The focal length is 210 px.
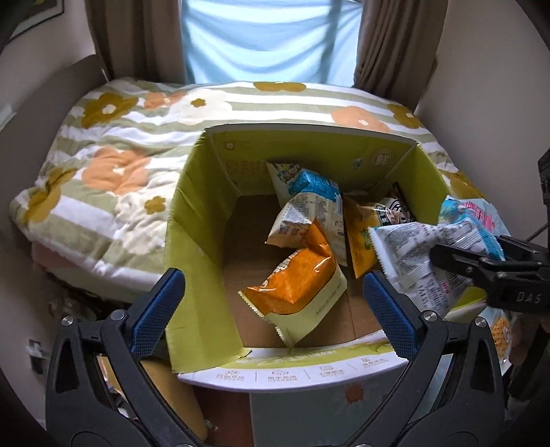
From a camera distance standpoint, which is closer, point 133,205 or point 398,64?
point 133,205

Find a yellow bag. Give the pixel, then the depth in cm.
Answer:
(359, 237), 25.3 cm

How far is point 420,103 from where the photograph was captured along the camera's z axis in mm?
1062

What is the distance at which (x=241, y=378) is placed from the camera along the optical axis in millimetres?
110

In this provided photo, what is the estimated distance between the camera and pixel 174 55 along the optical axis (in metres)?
0.905

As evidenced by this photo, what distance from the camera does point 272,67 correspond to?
45.11 inches

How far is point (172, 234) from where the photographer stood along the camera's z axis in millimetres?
153

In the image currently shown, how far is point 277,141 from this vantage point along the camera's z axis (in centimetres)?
24.7

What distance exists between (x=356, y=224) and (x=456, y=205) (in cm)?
13.4

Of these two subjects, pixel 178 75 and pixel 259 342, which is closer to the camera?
pixel 259 342

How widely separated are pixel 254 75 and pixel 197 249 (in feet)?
4.433

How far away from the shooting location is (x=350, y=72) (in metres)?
1.101

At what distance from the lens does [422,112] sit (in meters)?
1.067

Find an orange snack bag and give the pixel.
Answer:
(299,282)

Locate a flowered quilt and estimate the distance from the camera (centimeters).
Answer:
[120, 155], 57.9 centimeters

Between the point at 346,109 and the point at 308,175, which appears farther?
the point at 346,109

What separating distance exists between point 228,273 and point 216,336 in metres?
0.101

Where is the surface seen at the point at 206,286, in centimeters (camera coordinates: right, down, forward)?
(-6.5, 7.2, 18.6)

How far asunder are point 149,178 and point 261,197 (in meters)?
0.456

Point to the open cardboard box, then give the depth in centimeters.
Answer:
(193,213), 19.8 centimeters

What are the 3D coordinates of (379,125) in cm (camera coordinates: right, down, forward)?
(49.1, -39.6, 84.6)
